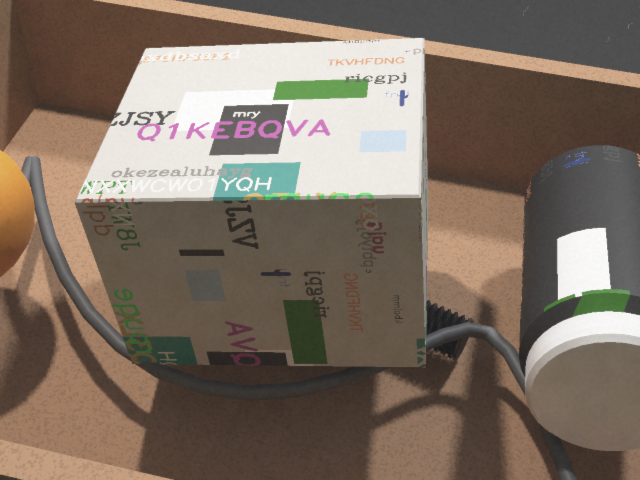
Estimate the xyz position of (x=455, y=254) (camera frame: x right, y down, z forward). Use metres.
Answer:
(0.065, 0.007, 0.437)

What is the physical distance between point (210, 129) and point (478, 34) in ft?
0.99

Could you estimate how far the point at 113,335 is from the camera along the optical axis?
357 millimetres

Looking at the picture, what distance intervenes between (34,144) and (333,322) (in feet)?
0.78

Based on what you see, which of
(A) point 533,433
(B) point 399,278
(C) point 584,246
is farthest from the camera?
(A) point 533,433

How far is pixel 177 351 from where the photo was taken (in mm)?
344

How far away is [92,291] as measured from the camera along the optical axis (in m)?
0.41

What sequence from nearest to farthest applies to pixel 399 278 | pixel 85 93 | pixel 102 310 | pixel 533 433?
pixel 399 278 < pixel 533 433 < pixel 102 310 < pixel 85 93

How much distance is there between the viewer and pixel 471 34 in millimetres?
572

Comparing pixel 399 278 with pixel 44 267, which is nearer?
pixel 399 278

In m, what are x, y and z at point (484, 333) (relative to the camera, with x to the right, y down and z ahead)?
(0.067, 0.038, 0.368)

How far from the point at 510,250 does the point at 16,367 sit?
23.3 centimetres

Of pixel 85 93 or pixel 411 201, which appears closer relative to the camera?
pixel 411 201

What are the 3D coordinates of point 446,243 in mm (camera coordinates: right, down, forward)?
(62, 2, 442)

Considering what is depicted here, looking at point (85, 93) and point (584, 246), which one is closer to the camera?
point (584, 246)

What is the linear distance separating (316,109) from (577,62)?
28.8cm

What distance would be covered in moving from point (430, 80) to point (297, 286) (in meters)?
0.17

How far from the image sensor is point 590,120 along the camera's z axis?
17.02 inches

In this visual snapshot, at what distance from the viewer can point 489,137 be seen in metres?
0.45

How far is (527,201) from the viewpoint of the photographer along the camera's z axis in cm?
40.0

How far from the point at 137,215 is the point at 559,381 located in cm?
15.5

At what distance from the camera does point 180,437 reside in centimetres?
36.3

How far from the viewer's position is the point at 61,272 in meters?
0.38
